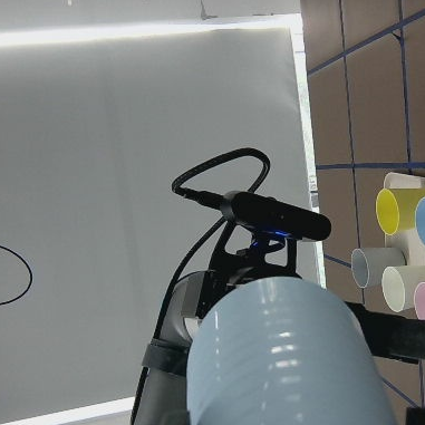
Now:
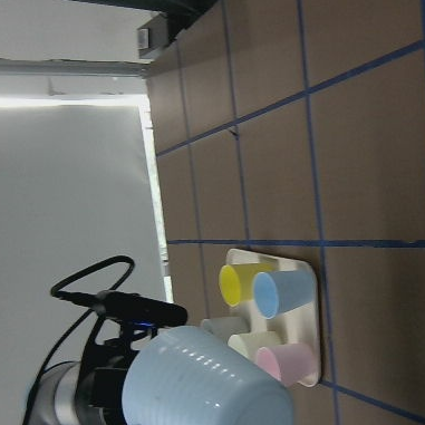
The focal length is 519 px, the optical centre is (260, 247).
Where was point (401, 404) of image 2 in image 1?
out of view
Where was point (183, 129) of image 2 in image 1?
[339, 39]
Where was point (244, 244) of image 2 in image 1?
[405, 168]
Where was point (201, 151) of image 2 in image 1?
[358, 63]
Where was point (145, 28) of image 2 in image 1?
out of view
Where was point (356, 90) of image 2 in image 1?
out of view
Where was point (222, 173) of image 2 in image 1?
[382, 87]
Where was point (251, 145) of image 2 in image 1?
[419, 50]
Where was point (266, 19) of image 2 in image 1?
out of view
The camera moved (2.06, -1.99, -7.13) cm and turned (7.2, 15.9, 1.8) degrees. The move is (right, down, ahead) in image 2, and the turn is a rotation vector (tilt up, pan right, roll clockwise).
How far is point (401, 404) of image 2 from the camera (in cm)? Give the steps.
Same point in image 1: out of view, so can't triangulate
Estimated depth: about 72.6 cm
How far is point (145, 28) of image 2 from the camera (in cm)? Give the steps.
Same point in image 1: out of view, so can't triangulate
Estimated depth: about 134.7 cm
